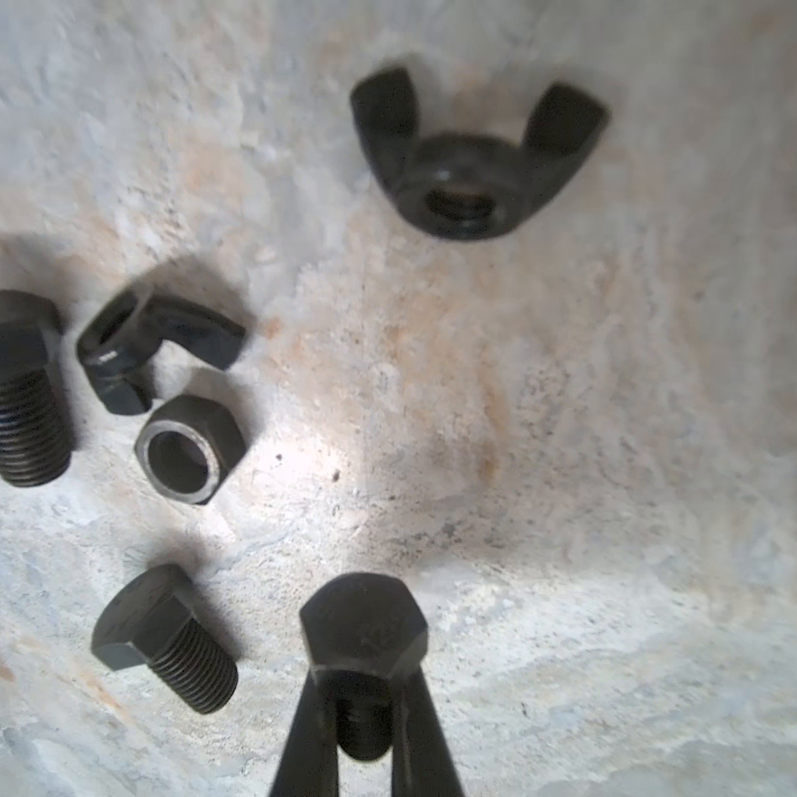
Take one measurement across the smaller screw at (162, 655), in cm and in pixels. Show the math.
Actual size ≈ 3.8 cm
Endpoints: (125, 586), (193, 710)
Size in pixels = sqrt((193 - 125)^2 + (710 - 586)^2) = 141 px
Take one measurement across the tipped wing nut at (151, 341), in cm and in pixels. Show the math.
Actual size ≈ 2.7 cm
Endpoints: (87, 375), (213, 310)
Size in pixels = sqrt((213 - 87)^2 + (375 - 310)^2) = 142 px
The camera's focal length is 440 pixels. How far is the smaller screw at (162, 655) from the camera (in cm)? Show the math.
Distance from the camera = focal length * actual size / size in pixels = 440 * 3.8 / 141 = 11.9 cm
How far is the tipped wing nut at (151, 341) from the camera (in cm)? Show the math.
Distance from the camera = focal length * actual size / size in pixels = 440 * 2.7 / 142 = 8.4 cm
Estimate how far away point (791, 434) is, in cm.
8.5
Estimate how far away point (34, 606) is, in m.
0.148
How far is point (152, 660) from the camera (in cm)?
11.2
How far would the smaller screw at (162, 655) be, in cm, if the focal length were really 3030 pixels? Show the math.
Distance from the camera = focal length * actual size / size in pixels = 3030 * 3.8 / 141 = 81.7 cm
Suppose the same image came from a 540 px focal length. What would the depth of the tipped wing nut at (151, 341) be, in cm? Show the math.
Distance from the camera = focal length * actual size / size in pixels = 540 * 2.7 / 142 = 10.3 cm
